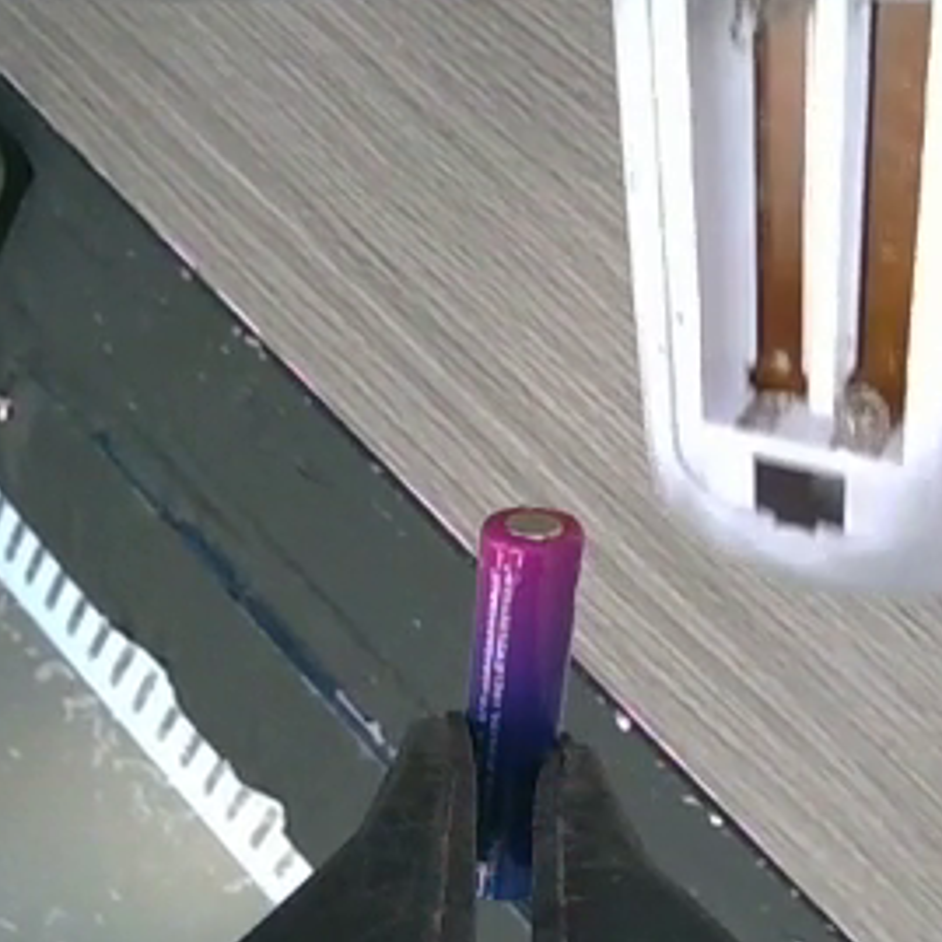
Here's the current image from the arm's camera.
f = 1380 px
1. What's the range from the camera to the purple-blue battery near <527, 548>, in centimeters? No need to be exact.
Around 14cm.
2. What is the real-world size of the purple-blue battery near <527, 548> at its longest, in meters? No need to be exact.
I'd say 0.04m.
